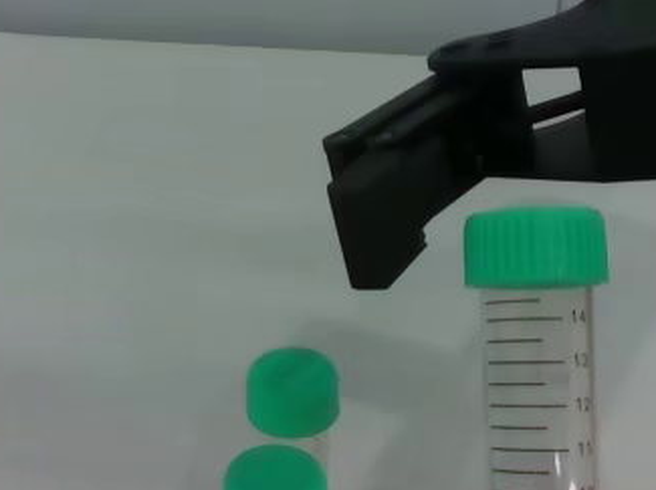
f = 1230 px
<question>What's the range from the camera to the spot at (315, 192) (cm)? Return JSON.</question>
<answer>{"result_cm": 60.2}</answer>
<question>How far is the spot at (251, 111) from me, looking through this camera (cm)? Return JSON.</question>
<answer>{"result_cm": 68.1}</answer>
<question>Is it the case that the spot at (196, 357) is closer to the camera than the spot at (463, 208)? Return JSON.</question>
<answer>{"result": true}</answer>
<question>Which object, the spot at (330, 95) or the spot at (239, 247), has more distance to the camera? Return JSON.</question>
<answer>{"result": "spot at (330, 95)"}</answer>
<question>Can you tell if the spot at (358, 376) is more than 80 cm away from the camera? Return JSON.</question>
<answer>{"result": false}</answer>
